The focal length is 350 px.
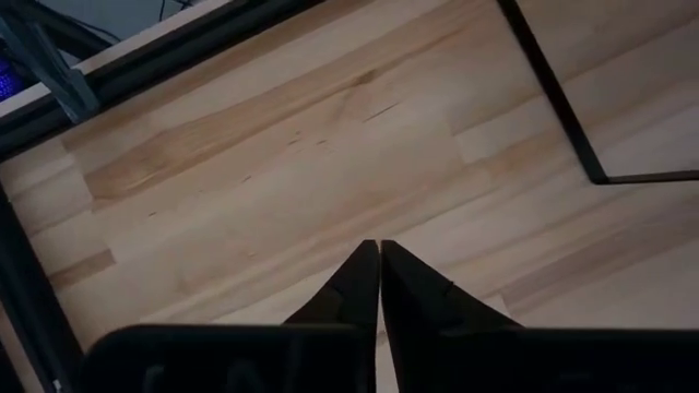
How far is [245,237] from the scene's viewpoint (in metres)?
0.263

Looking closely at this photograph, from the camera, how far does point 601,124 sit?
0.250 metres

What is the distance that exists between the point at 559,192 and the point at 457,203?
0.242 ft

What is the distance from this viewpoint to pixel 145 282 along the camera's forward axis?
0.874 feet

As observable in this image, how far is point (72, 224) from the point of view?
0.877ft

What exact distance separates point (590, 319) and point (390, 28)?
0.839 ft

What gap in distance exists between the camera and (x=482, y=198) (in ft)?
0.836

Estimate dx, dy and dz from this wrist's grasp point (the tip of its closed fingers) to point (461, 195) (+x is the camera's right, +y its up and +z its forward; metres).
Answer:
(0.069, 0.022, 0.146)

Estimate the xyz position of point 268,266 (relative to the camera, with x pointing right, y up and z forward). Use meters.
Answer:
(-0.062, -0.050, 0.263)

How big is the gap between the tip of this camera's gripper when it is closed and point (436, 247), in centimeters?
15.7

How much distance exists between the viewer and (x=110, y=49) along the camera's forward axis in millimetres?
246

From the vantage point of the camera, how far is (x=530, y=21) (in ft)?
0.826

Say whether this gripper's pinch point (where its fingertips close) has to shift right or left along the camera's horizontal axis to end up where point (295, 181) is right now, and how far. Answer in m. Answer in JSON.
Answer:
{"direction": "left", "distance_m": 0.052}

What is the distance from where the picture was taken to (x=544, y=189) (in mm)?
253

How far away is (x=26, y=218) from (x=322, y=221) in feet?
0.749

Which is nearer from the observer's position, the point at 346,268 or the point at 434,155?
the point at 346,268

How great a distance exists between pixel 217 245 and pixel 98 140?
0.121 metres

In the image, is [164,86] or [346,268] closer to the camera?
[346,268]

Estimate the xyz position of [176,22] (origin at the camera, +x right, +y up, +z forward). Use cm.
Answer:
(-12.5, 12.6, 24.8)

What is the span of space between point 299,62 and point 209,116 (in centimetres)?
7.8

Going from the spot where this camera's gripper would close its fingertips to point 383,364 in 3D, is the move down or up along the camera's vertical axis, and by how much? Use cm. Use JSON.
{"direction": "down", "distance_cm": 10.3}

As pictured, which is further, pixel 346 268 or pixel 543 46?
pixel 543 46

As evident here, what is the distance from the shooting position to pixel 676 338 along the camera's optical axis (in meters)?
0.035

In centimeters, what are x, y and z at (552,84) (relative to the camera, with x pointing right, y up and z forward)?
(14.4, 8.3, 25.3)

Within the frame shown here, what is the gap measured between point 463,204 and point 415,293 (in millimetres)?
197
